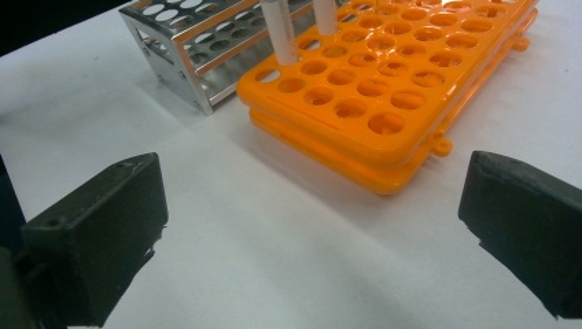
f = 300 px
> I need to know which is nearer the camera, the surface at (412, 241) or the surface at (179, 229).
surface at (412, 241)
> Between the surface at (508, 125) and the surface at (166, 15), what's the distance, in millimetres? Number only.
266
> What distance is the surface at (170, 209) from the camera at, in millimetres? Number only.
202
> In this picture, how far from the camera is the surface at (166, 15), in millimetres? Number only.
234
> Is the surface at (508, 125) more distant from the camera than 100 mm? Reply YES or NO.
YES.
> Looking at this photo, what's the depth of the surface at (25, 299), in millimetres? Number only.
48
